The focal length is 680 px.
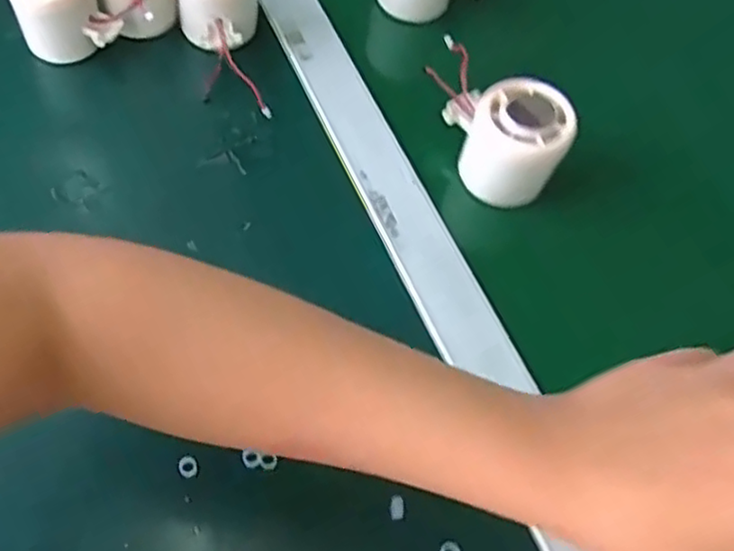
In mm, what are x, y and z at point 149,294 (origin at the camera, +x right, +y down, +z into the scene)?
(-84, 7, 247)

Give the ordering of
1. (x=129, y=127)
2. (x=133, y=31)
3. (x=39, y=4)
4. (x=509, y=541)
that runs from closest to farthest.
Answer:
(x=509, y=541) < (x=39, y=4) < (x=133, y=31) < (x=129, y=127)

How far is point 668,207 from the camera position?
0.654m

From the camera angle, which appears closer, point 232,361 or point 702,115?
point 232,361

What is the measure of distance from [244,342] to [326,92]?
0.888 ft

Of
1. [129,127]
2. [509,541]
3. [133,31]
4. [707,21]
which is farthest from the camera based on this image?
[707,21]

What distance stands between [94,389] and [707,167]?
0.574 meters

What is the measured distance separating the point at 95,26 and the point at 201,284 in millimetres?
292

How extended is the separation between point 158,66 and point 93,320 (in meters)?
0.339

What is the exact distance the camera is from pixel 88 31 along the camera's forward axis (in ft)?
1.488

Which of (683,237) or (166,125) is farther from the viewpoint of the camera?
(683,237)

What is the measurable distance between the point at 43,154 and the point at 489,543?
440 millimetres

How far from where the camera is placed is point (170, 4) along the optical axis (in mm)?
482

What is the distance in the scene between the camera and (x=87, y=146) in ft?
1.764

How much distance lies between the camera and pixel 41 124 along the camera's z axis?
52.0 cm

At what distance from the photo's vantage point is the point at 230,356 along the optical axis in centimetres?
25.4

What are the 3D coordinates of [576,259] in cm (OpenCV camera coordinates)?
(18.3, -1.1, 66.6)

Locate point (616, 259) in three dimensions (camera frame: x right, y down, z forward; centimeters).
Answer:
(21.7, -1.1, 66.9)

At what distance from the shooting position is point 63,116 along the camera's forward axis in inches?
20.48

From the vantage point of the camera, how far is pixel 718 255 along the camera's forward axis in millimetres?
660

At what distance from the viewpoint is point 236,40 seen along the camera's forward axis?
0.471 metres

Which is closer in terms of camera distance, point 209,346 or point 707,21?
point 209,346

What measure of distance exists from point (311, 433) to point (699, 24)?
50.7 cm
